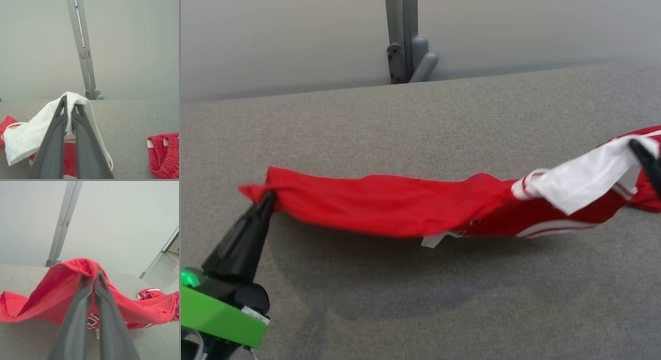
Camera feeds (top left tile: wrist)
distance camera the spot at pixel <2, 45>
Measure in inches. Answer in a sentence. From the lens, the spot at pixel <2, 45> is about 28.9 inches away.
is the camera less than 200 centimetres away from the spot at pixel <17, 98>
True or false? true
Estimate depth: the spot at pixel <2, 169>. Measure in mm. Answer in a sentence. The range from the camera to the spot at pixel <2, 169> is 312 millimetres.
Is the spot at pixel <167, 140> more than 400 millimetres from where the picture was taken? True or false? false
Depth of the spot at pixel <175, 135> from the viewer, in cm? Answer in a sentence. The distance from the camera to the spot at pixel <175, 135> is 31.9 centimetres.
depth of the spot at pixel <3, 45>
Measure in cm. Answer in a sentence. The distance from the camera to the spot at pixel <3, 45> is 73.1 centimetres.
